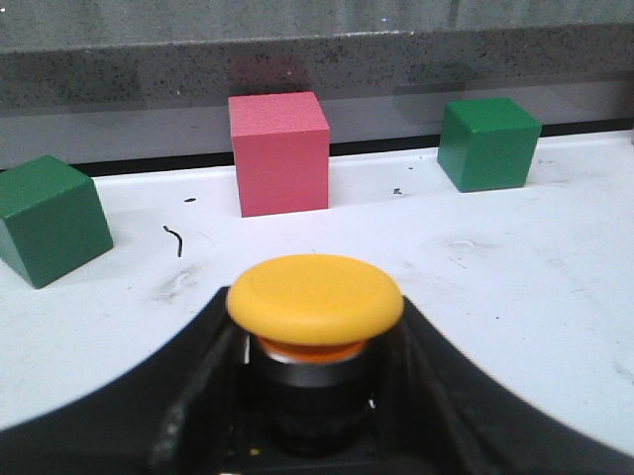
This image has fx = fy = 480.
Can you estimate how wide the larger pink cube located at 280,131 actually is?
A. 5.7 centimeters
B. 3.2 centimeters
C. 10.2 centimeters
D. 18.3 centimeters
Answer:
A
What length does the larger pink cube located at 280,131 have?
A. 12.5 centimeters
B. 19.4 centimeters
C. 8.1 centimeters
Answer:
C
